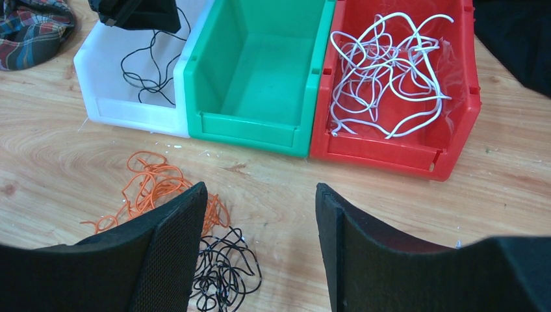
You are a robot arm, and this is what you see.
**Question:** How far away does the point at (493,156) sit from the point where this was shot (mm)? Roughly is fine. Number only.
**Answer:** 268

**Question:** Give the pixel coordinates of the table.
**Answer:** (52,162)

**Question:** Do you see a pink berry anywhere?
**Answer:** no

